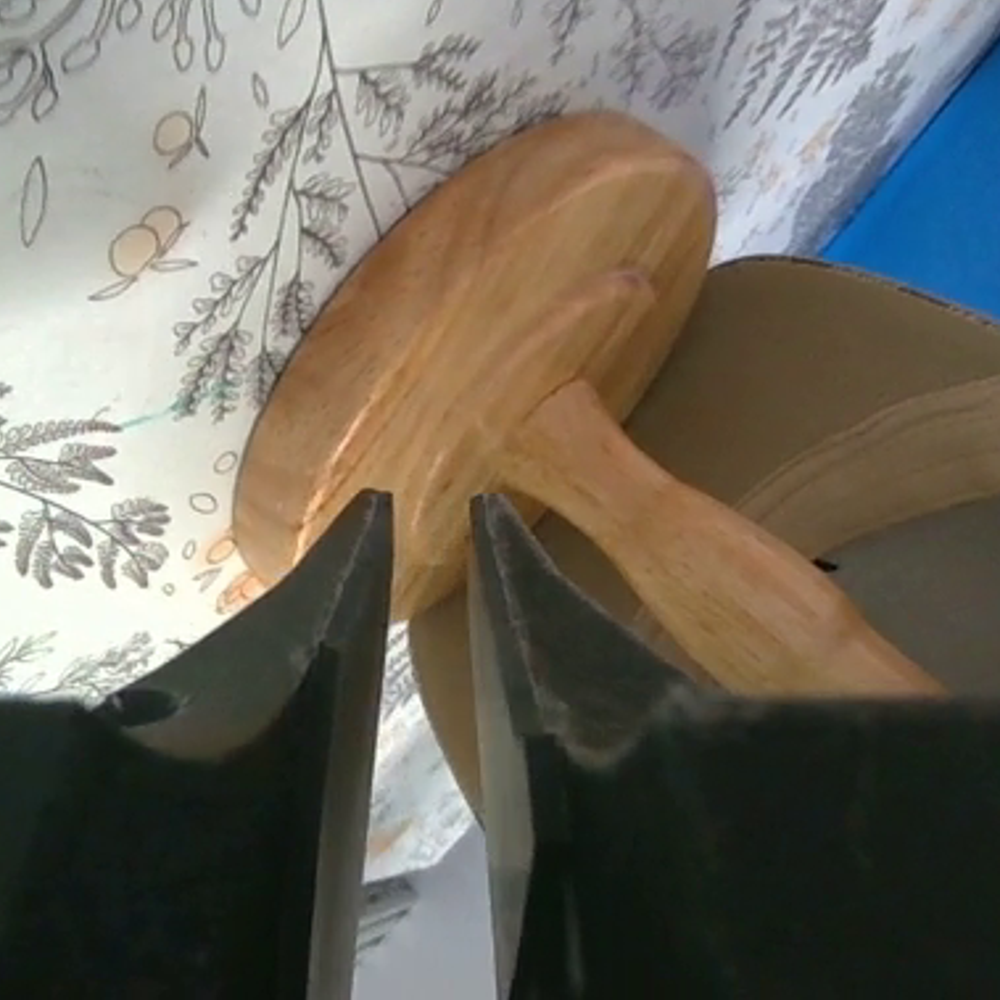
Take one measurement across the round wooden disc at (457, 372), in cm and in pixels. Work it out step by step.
True size ≈ 13.7 cm
Endpoints: (258, 572), (680, 150)
Size in pixels = √((680 − 258)² + (572 − 150)²) = 597 px
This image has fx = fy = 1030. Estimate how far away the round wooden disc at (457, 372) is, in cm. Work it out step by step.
Distance from the camera = focal length × true size / size in pixels = 1030 × 13.7 / 597 = 23.6 cm
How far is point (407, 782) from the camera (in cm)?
54.4
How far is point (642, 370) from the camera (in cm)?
29.4
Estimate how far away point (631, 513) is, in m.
0.24
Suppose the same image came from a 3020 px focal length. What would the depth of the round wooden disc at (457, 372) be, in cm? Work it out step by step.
Distance from the camera = focal length × true size / size in pixels = 3020 × 13.7 / 597 = 69.3 cm
